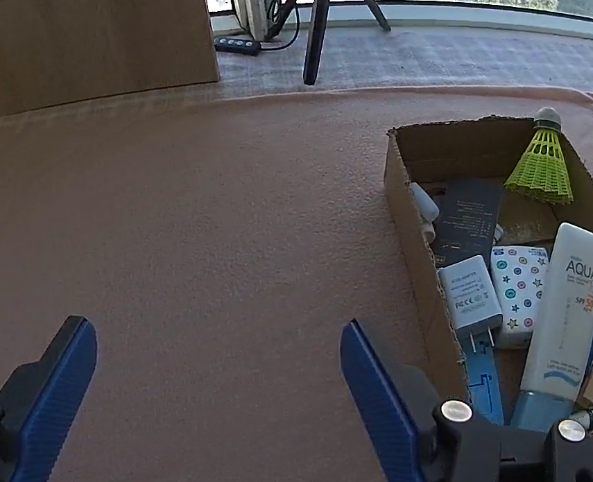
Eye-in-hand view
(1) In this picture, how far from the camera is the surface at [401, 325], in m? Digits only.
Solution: 0.289
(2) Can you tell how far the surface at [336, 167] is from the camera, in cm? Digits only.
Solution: 38.5
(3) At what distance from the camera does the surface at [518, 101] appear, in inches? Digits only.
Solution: 17.4
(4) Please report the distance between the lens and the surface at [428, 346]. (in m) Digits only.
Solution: 0.272
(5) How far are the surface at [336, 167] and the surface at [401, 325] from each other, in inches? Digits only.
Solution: 6.3
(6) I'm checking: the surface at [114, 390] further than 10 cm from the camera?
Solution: Yes.
